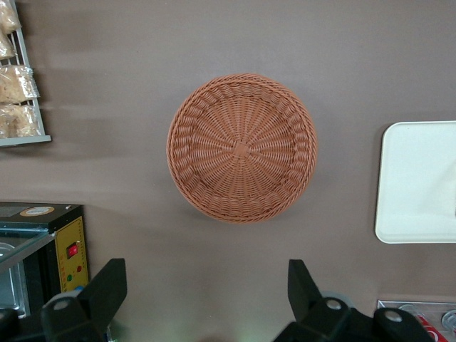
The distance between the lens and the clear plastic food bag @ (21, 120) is 56.9 cm.
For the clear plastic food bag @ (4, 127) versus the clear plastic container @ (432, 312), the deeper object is the clear plastic container.
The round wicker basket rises 5.8 cm from the tabletop.
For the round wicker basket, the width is 28.8 cm.
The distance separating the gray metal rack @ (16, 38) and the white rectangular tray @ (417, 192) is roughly 88.8 cm.
